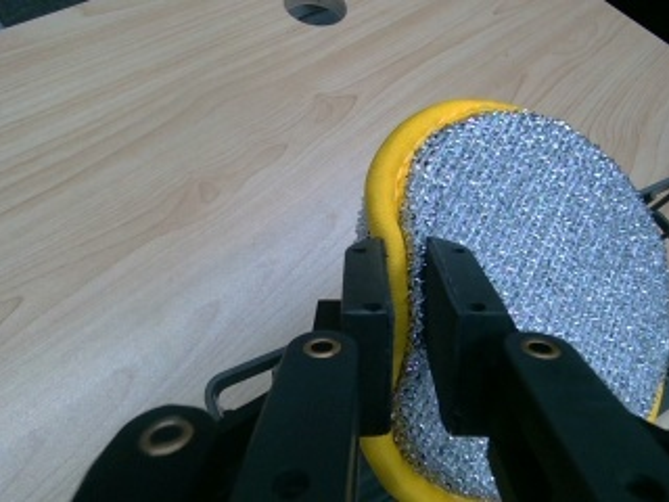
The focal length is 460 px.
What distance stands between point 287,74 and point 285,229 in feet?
0.407

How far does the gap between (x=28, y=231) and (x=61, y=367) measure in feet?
0.253

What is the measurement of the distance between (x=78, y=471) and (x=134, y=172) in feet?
0.510

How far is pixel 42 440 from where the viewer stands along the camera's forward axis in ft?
0.659

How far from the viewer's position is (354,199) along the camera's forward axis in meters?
0.278

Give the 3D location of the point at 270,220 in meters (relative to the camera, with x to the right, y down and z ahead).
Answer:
(-0.036, -0.017, 0.264)

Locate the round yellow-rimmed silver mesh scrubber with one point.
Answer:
(544, 283)

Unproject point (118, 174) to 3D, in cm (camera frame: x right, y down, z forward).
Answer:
(-12.3, -4.3, 26.5)

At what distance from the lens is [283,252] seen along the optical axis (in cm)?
25.6

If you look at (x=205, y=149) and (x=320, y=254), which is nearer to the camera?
(x=320, y=254)

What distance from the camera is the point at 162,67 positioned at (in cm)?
30.6

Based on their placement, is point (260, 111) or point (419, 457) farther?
point (260, 111)

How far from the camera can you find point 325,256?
0.258 metres

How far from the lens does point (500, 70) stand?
1.156ft

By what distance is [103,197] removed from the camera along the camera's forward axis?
0.257 m

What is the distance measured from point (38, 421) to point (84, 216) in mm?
104

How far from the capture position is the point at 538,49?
371mm

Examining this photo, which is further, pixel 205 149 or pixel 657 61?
pixel 657 61
